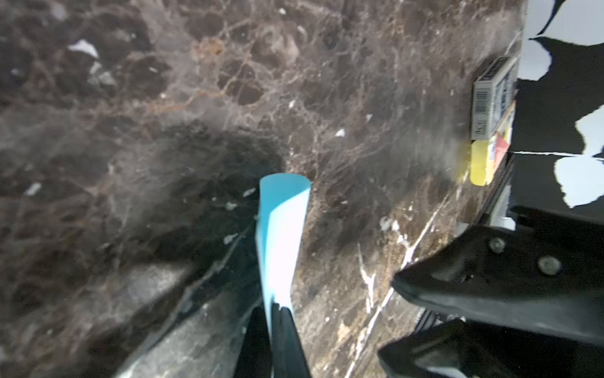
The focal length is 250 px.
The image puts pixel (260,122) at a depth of 10 cm.
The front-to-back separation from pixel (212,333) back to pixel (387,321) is 14 cm.
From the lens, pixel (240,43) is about 9 cm away.
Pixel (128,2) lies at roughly 6 cm from the camera.
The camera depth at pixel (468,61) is 28 cm.
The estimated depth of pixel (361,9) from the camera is 14 cm.
